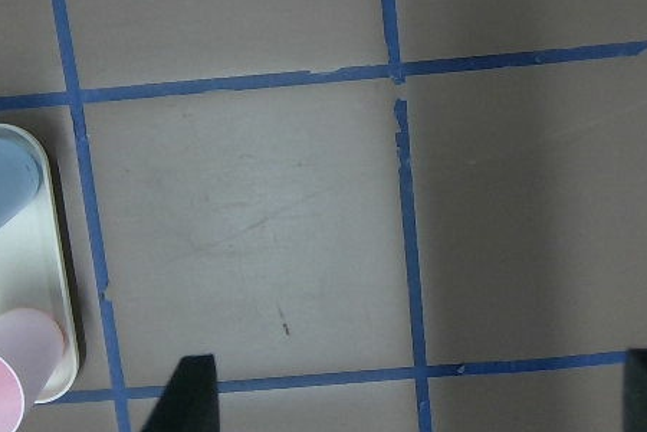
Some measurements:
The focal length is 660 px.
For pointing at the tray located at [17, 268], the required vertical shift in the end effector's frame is down.
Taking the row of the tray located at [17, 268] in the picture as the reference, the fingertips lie below it.
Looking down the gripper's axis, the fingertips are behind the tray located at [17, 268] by 0.342 metres.
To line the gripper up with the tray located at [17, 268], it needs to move 0.278 metres left.
